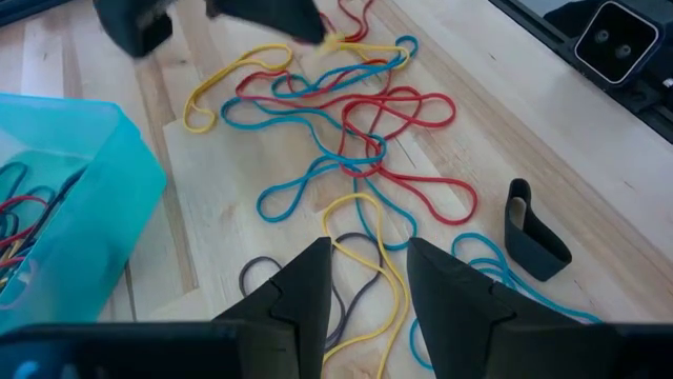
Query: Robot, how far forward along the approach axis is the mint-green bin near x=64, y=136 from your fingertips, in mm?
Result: 167 mm
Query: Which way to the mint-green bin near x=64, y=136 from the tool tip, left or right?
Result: left
